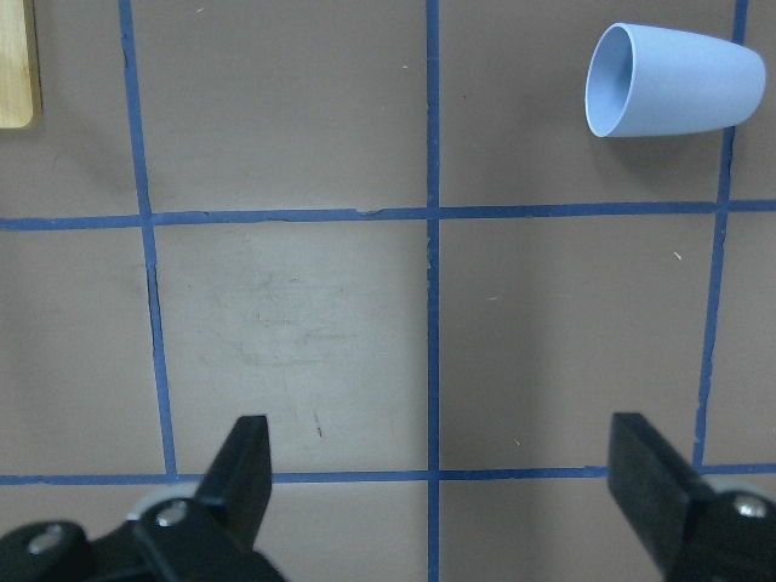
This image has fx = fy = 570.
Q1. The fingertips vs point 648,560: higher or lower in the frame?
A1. The fingertips are higher in the frame.

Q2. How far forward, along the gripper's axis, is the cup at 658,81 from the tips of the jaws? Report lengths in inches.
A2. Approximately 10.0in.

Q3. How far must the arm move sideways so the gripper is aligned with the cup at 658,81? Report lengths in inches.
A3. From here, 6.2in right.

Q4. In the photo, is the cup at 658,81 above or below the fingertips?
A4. In the photo, the cup at 658,81 is above the fingertips.

